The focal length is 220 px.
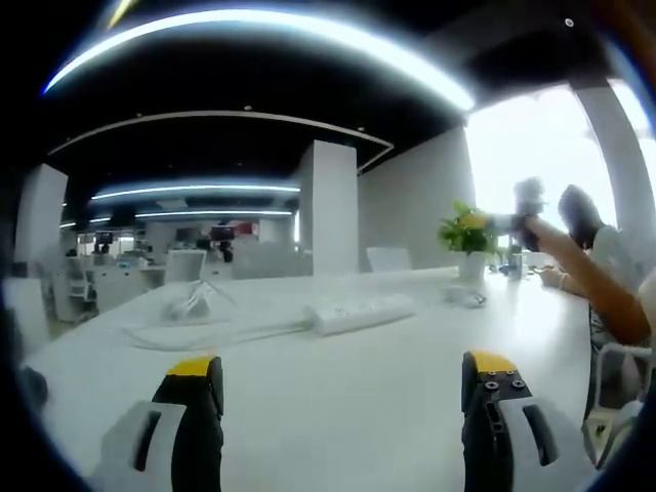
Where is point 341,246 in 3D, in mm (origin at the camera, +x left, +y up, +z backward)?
(-51, 162, -2940)

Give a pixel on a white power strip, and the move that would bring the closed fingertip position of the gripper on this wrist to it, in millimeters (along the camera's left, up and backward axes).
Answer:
[359, 313], offset (-37, -39, -221)

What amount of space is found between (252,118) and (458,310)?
9.525 ft

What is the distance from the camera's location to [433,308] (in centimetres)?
43.6

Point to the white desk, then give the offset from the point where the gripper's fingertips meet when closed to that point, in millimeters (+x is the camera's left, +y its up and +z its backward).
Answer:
[338,410], offset (-3, -70, -17)

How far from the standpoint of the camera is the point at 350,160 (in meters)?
2.941

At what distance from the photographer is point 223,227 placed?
4.187 metres

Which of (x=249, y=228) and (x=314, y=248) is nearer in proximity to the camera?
(x=314, y=248)

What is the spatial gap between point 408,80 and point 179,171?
12.898ft

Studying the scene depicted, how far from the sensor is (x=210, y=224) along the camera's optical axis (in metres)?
4.056

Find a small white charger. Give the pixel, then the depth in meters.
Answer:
(466, 297), 0.452 meters

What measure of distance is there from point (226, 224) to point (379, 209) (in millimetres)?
3183

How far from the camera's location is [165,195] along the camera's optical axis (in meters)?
3.458

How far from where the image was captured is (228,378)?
17.3cm

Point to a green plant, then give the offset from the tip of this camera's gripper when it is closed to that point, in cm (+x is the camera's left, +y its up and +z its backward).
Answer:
(469, 238), offset (-57.0, 13.7, -68.4)

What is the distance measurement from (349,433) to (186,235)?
4.990 meters

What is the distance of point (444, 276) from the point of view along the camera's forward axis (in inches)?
39.99

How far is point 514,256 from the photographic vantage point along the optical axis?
0.715 meters

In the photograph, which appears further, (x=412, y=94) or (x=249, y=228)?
(x=249, y=228)

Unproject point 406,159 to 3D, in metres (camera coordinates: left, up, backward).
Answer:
(-1.020, 1.480, -2.893)

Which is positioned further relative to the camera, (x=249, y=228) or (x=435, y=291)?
(x=249, y=228)
